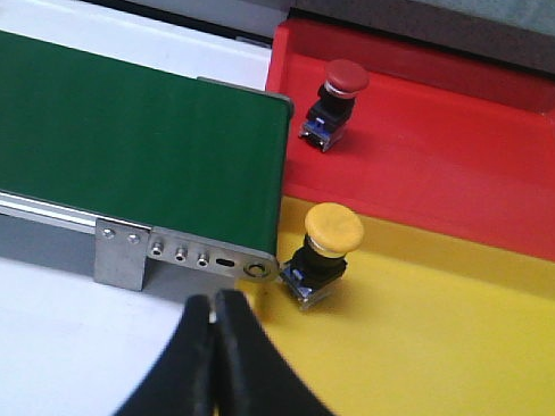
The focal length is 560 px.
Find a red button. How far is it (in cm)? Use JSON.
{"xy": [348, 77], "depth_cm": 45.9}
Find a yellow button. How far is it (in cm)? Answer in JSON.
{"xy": [336, 231], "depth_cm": 34.9}
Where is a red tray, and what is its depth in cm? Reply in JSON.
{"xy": [460, 147], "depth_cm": 54.4}
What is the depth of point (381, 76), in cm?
60.0
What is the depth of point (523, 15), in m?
0.55
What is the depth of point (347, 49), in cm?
59.1
